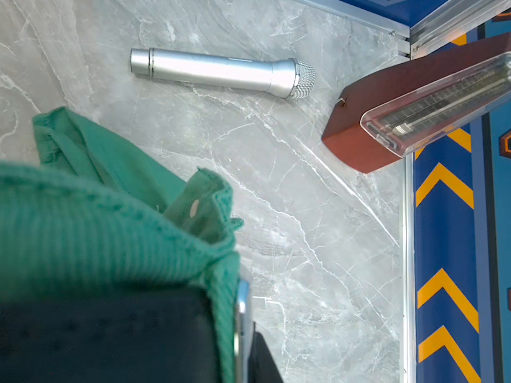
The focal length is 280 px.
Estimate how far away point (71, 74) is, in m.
0.32
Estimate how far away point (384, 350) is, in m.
0.41
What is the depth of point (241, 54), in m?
0.39
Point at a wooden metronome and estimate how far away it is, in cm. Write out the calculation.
Pixel: (416, 100)
Opposite edges: (412, 60), (448, 132)
Size in pixels = sqrt((448 - 412)^2 + (132 - 60)^2) = 80 px
True size ≈ 8.8 cm
Distance from the camera = focal length * true size / size in pixels = 280 * 8.8 / 80 = 30.8 cm
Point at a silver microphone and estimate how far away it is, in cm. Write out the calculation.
Pixel: (287, 77)
Opposite edges: (130, 66), (315, 80)
Size in pixels = sqrt((315 - 130)^2 + (80 - 66)^2) = 186 px
True size ≈ 23.1 cm
Distance from the camera = focal length * true size / size in pixels = 280 * 23.1 / 186 = 34.8 cm
